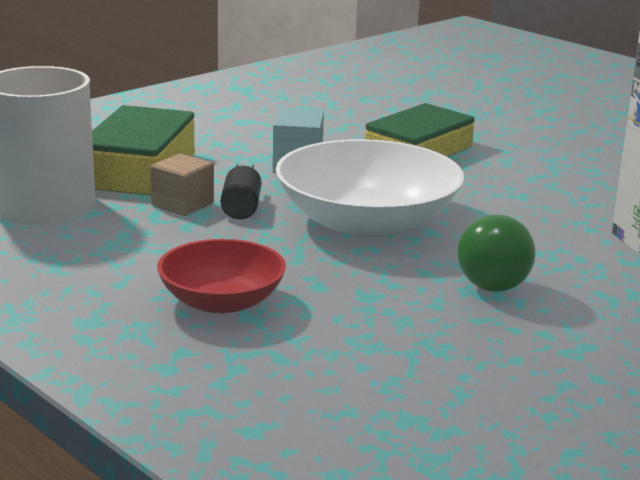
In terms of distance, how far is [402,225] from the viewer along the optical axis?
87.9 cm

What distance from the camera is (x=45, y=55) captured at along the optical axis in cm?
431.4

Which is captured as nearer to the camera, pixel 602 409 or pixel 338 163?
pixel 602 409

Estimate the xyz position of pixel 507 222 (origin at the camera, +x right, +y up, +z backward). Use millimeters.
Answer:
(126, 12, -809)

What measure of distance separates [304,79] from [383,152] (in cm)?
32.2

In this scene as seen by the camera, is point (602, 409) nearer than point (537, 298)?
Yes

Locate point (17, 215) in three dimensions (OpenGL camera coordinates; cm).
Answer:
(-22.9, 1.9, -91.0)

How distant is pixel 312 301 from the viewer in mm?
808

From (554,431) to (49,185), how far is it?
0.431 meters

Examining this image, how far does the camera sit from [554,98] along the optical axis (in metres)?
1.245

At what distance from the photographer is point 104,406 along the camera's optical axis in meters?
0.681

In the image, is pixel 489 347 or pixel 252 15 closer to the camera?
pixel 489 347

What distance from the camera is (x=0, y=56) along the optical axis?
4285 millimetres

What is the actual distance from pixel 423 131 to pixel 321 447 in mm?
455

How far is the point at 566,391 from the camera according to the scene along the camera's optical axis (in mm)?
711

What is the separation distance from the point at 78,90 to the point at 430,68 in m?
0.543

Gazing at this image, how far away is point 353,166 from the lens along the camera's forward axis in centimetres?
98.1
